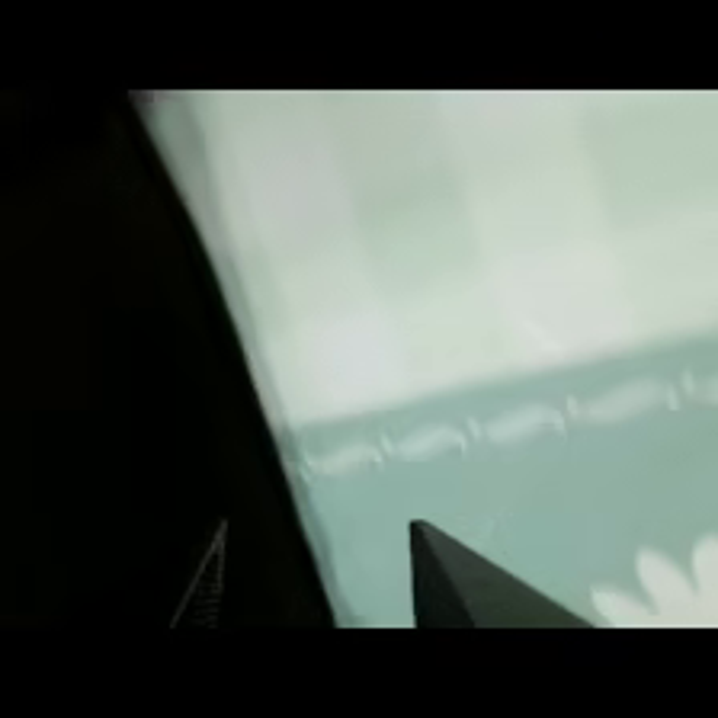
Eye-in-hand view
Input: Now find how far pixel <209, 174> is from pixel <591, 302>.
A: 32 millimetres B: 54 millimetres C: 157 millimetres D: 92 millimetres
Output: C: 157 millimetres
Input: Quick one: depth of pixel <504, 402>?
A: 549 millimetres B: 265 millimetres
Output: B: 265 millimetres
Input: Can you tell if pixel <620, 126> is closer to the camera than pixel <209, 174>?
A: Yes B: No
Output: A: Yes
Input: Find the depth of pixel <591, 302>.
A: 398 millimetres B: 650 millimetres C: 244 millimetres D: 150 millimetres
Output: C: 244 millimetres
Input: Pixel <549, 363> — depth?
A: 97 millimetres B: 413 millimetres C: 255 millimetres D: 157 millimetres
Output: C: 255 millimetres
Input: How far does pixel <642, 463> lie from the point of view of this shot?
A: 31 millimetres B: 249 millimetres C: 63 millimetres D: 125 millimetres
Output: B: 249 millimetres
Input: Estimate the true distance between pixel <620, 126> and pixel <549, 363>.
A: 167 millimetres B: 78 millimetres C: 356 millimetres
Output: B: 78 millimetres
